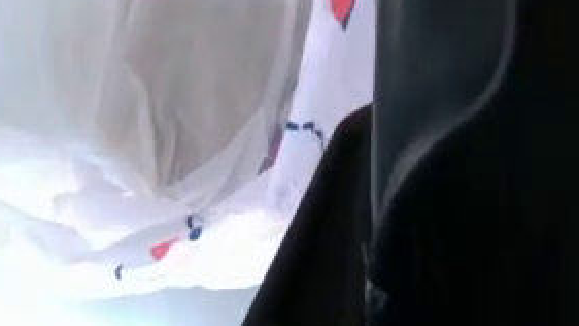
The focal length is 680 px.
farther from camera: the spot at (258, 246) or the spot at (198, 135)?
The spot at (198, 135), it's more distant.
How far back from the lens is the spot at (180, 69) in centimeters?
34.6 centimeters, roughly.
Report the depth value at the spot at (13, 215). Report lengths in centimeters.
About 32.5 centimeters.
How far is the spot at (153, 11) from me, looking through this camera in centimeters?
Estimated at 34.6 centimeters.
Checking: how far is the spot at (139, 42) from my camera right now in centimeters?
Close to 35.3 centimeters.
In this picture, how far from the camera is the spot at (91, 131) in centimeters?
It's 35.8 centimeters away.
